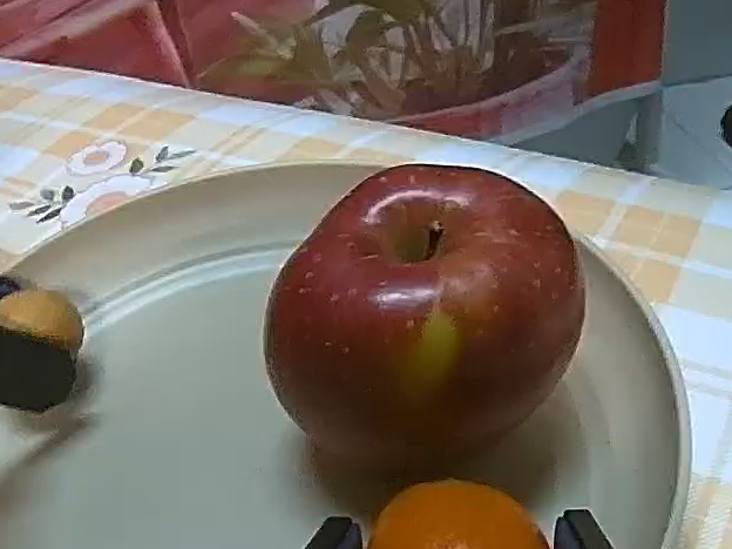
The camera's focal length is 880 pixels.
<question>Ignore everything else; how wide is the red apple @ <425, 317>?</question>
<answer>The width across the red apple @ <425, 317> works out to 6.8 cm.</answer>
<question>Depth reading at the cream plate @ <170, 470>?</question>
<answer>The z-distance from the camera to the cream plate @ <170, 470> is 20.3 cm.</answer>
